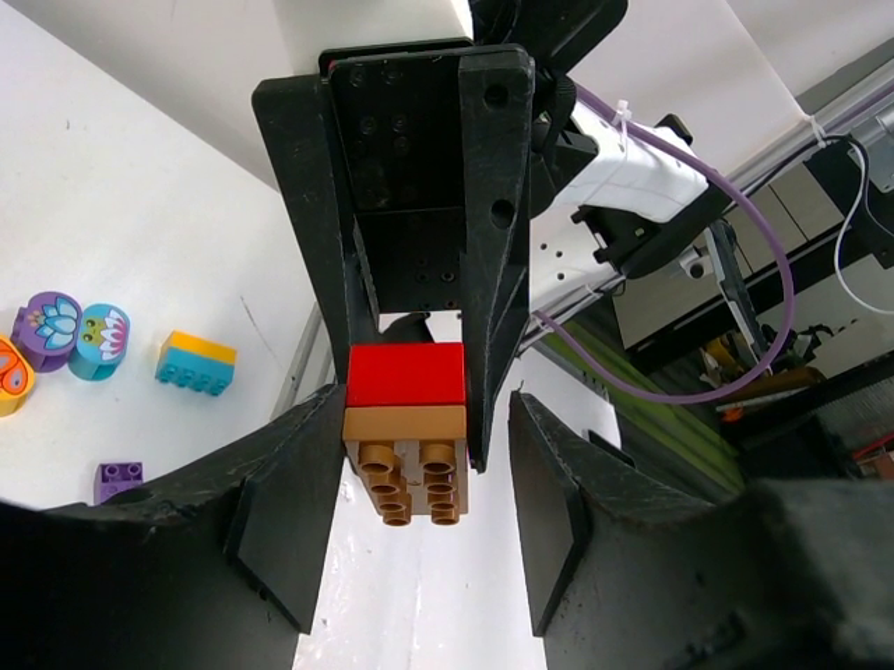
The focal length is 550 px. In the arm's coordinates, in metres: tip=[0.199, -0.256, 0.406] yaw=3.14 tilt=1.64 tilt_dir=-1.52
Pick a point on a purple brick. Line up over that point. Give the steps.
Purple brick: pixel (116, 478)
Spot straight below the gripper: (424, 401)
Error right in the picture ≈ -0.031 m
Error up in the picture ≈ 0.132 m (measured in the arm's xy plane; from this camera angle, the point appears below the landing spot)
Picture right, in the arm's axes = (cos(yaw), sin(yaw)) = (cos(3.14), sin(3.14)) = (-1.000, 0.002)
Picture up, in the arm's axes = (-sin(yaw), cos(yaw)) = (-0.002, -1.000)
Move = error right · picture right + error up · picture up = -0.031 · (-1.000, 0.002) + 0.132 · (-0.002, -1.000) = (0.031, -0.132) m
Goal = tip + move = (0.199, -0.256) + (0.031, -0.132) = (0.230, -0.388) m
Distance to move = √(0.031² + (-0.132)²) = 0.136 m
Lined up before the move (within 0.02 m)? 0.136 ≥ 0.02, so no
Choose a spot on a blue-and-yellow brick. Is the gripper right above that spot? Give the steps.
Blue-and-yellow brick: pixel (197, 363)
Spot straight below the gripper: (424, 401)
Error right in the picture ≈ -0.012 m
Error up in the picture ≈ 0.254 m
Picture right, in the arm's axes = (cos(yaw), sin(yaw)) = (cos(3.14), sin(3.14)) = (-1.000, 0.002)
Picture up, in the arm's axes = (-sin(yaw), cos(yaw)) = (-0.002, -1.000)
Move = error right · picture right + error up · picture up = -0.012 · (-1.000, 0.002) + 0.254 · (-0.002, -1.000) = (0.011, -0.254) m
Goal = tip + move = (0.199, -0.256) + (0.011, -0.254) = (0.210, -0.510) m
Distance to move = √(0.011² + (-0.254)²) = 0.254 m
Lined up (within 0.02 m)? 0.254 ≥ 0.02, so no
